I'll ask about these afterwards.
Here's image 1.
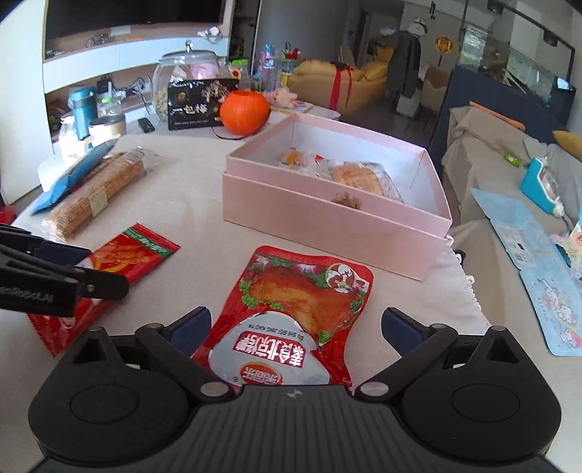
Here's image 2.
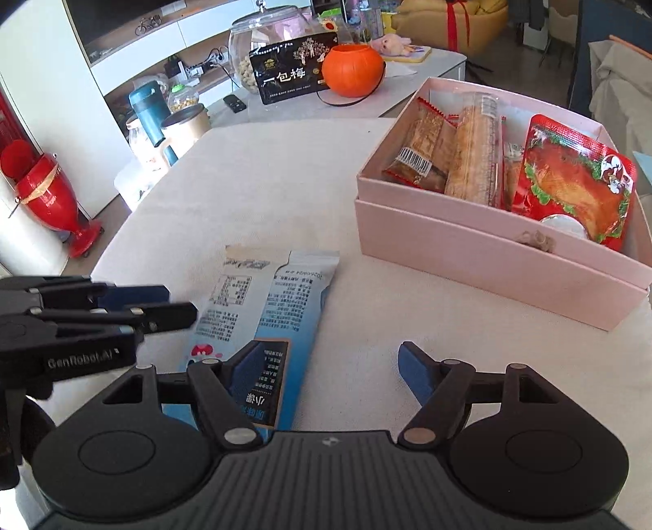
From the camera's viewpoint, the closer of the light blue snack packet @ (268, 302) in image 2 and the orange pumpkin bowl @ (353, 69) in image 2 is the light blue snack packet.
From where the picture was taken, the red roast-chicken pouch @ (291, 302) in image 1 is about 6.7 in away.
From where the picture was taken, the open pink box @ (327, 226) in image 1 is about 8.7 in away.
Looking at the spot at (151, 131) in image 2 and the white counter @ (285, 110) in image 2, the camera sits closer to the spot at (151, 131) in image 2.
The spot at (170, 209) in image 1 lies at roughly 10.2 in from the camera.
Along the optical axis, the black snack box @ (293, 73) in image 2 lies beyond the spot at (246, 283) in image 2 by 17.6 in.
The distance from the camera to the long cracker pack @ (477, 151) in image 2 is 7.4 in.
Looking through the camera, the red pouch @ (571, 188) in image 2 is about 5.8 in away.
